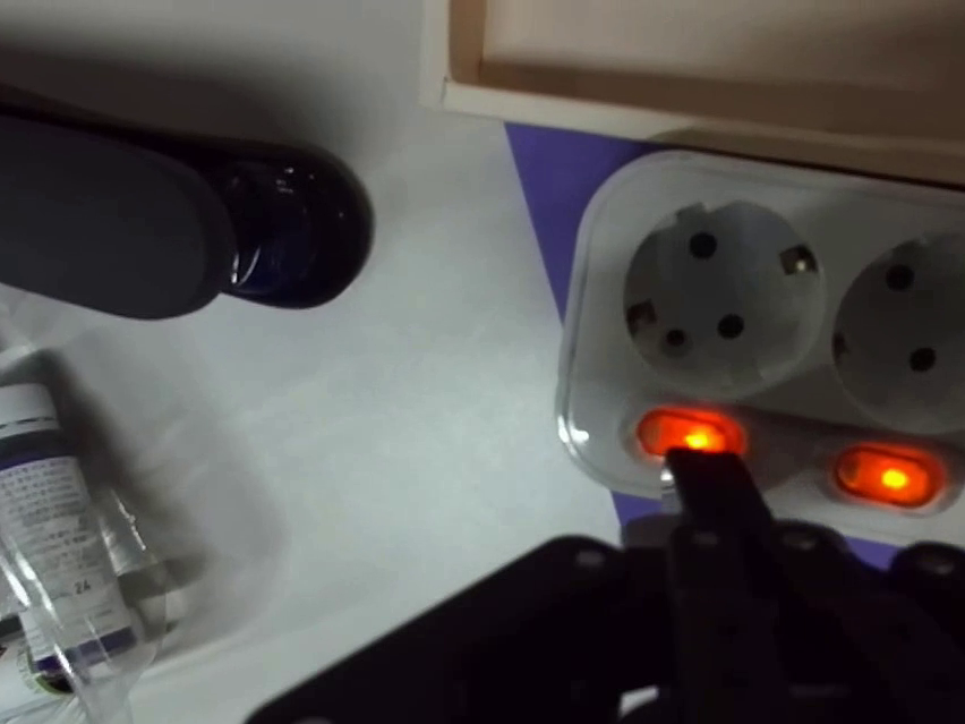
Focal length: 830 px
**One of the switches: how wide (mm)? Roughly is fine. Number only.**
13

**Taking depth into account, what's the distance between the purple sheet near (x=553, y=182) and the adapter near (x=961, y=330) (mm)? Roughly is fine. Number only.**
99

**How far does one of the switches extend at its longest (mm)? Roughly is fine. Number only.**
23

